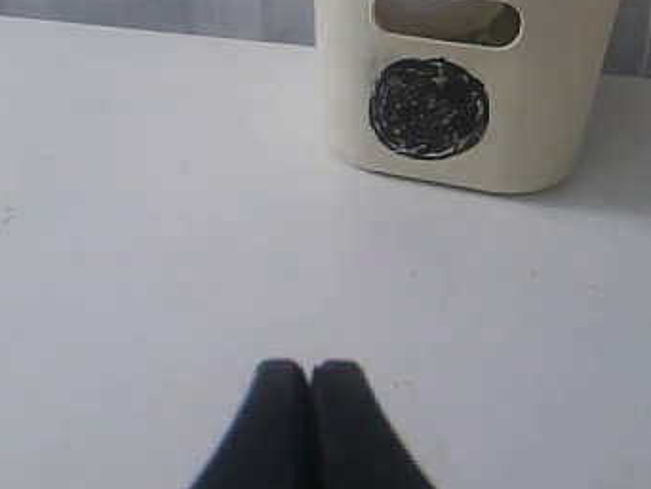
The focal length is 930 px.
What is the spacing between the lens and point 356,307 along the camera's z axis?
1.600ft

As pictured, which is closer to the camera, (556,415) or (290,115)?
(556,415)

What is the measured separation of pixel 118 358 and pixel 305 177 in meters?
0.21

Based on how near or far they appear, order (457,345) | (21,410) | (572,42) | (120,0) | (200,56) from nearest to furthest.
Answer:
(21,410) → (457,345) → (572,42) → (200,56) → (120,0)

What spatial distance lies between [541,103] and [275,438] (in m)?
0.49

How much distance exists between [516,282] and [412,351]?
87mm

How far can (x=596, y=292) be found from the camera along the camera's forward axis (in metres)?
0.51

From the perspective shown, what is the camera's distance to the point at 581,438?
0.41 meters

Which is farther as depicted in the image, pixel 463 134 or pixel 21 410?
pixel 463 134

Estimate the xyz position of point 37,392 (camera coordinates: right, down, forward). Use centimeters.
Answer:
(-12.7, 6.5, 41.7)

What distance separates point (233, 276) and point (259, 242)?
38mm

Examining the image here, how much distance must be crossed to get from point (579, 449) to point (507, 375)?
0.167 feet

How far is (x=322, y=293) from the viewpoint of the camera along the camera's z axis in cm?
49.6

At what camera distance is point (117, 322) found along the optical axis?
0.47 metres

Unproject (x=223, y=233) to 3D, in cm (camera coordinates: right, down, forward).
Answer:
(-5.9, -0.7, 54.2)

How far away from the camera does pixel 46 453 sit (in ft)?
1.26

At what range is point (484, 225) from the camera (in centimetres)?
56.4

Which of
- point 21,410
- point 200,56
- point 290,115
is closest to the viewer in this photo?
point 21,410

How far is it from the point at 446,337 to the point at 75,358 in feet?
0.59

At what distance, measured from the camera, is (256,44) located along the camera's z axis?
81.7 cm

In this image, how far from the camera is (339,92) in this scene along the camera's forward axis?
0.59m

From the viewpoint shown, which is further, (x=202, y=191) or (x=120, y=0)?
(x=120, y=0)

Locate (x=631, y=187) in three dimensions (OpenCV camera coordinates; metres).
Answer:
(0.197, -0.037, 0.612)
